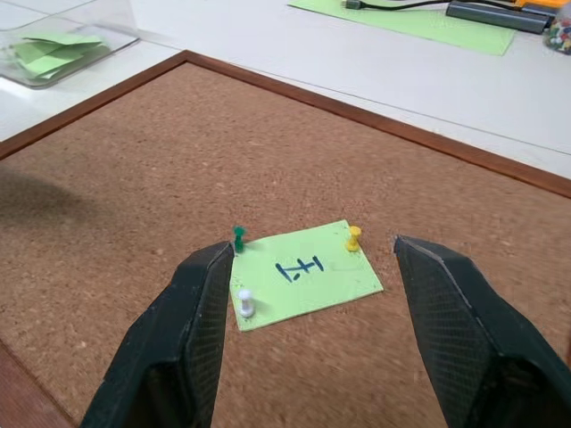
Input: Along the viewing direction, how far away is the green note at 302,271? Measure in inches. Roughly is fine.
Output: Depth: 7 in.
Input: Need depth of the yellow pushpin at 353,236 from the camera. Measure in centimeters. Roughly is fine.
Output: About 19 cm from the camera.
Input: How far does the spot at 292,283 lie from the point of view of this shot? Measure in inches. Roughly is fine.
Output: It's roughly 7 in from the lens.
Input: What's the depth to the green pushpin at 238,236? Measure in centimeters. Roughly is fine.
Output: I'd say 19 cm.
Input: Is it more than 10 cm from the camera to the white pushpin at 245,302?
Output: Yes.
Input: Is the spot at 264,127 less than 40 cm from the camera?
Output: Yes.
